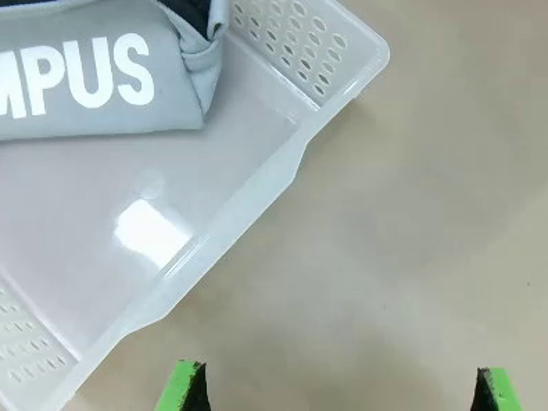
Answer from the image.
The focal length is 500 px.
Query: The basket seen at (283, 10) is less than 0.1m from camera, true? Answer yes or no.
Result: No.
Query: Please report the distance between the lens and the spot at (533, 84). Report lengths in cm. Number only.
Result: 28.6
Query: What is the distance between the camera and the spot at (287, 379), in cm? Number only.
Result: 24.5
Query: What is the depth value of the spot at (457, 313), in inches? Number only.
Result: 10.1
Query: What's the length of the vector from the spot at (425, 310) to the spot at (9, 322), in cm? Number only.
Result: 21.1
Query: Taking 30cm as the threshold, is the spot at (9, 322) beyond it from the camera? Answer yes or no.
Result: No.
